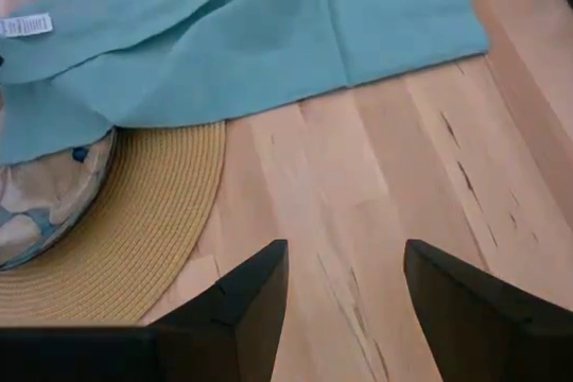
To centre the fabric @ column 143, row 63 in the photo, should the camera be panned left or right?
[1] left [2] right
Answer: 1
Suppose someone nudged the white tag @ column 28, row 25 closer to the gripper. In the camera's view, would it shift left or right?
[1] right [2] left
Answer: 1
Which of the gripper's sides, right or left, faces the white tag @ column 28, row 25 from the wrist camera's view?
[1] left [2] right
Answer: 1
Which direction of camera yaw, left or right, would take the fabric @ column 143, row 63 farther from the middle of the image?
[1] left [2] right
Answer: 2
